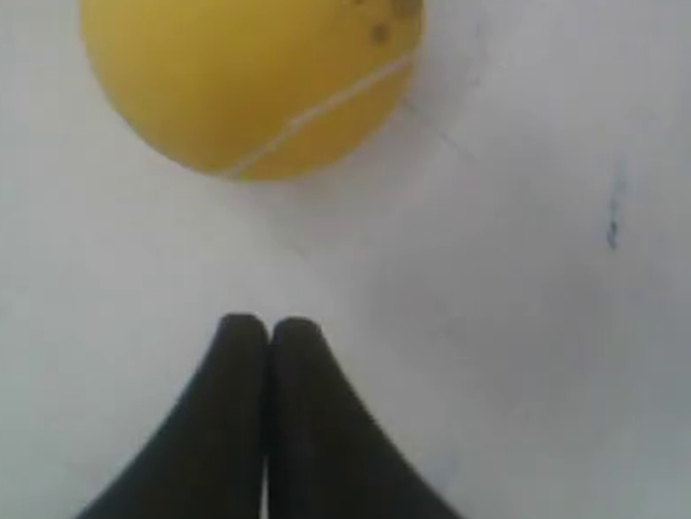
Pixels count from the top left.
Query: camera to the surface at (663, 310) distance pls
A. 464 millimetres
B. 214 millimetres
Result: B
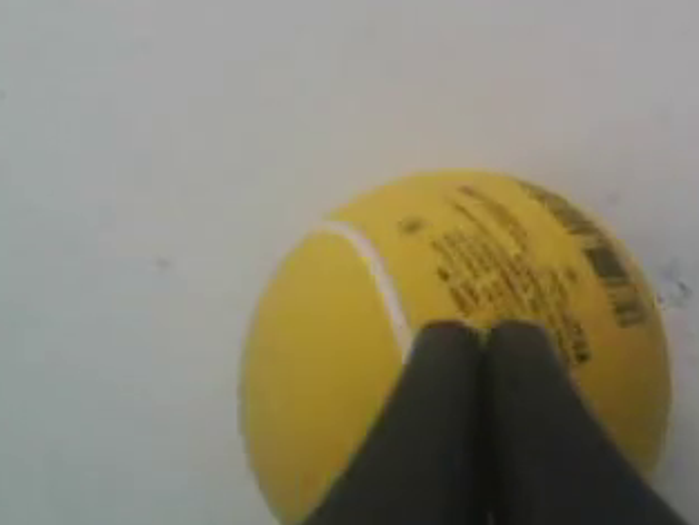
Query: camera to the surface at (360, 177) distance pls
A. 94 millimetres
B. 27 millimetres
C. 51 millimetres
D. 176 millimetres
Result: D
